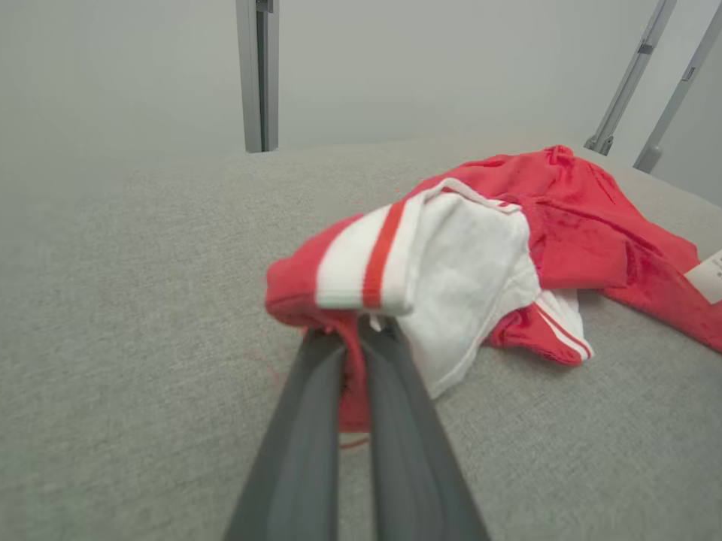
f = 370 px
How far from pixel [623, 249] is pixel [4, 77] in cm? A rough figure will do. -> 72 centimetres
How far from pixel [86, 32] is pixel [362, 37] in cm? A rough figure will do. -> 42 centimetres
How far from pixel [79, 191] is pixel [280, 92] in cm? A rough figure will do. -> 44 centimetres
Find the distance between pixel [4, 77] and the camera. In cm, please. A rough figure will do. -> 45 centimetres
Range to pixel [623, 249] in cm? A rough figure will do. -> 24 centimetres
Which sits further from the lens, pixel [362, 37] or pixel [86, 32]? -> pixel [362, 37]
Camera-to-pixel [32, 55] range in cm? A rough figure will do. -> 45 centimetres
